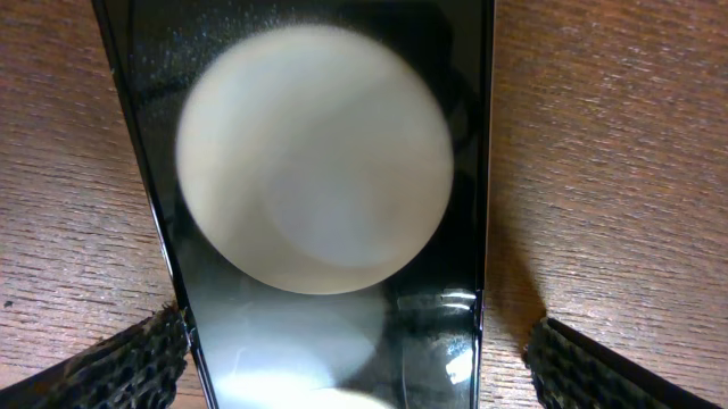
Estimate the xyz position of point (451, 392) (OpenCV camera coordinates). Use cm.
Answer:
(2.4, 5.3, 10.3)

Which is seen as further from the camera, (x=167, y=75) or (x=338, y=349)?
(x=338, y=349)

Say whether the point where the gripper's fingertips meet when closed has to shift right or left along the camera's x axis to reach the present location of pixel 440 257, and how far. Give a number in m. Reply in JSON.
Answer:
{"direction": "right", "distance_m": 0.019}

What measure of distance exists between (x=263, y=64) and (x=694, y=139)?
96 millimetres

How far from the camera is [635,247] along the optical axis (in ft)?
0.296

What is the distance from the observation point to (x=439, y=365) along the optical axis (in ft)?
0.326

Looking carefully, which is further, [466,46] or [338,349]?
[338,349]

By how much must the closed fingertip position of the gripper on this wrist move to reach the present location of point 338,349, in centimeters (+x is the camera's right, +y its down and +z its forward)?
(-0.6, 0.4, 0.2)

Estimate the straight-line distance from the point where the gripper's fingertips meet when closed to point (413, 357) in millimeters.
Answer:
16

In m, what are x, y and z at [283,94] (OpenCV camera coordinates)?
(-0.017, -0.023, 0.076)

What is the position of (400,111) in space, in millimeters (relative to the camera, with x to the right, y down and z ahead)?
(7, -19, 77)

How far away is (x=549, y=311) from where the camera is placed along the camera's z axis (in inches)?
3.78

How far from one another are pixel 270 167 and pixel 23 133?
0.057 meters

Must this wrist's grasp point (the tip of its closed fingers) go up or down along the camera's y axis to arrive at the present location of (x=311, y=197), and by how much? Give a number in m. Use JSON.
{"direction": "up", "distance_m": 0.036}

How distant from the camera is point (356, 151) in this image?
79 millimetres

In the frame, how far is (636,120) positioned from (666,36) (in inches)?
0.67

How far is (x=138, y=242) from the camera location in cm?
9.1

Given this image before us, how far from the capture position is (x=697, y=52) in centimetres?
7.6

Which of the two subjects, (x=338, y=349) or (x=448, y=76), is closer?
(x=448, y=76)

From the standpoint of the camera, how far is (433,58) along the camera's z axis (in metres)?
0.074

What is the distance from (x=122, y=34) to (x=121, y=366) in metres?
0.067

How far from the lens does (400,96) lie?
2.99 inches

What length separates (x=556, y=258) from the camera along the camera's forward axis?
0.299ft

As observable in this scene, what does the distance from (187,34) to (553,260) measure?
0.319 feet

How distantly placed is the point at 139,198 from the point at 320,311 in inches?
2.02
